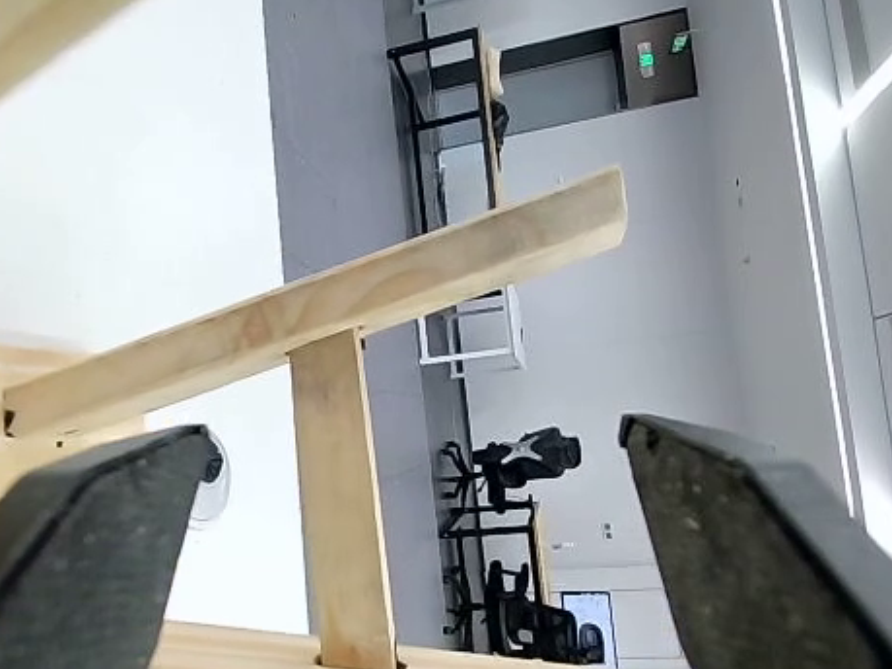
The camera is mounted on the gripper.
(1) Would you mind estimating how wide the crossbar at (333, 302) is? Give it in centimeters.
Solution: About 2.0 cm.
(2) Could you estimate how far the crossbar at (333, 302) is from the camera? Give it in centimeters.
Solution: About 18.2 cm.
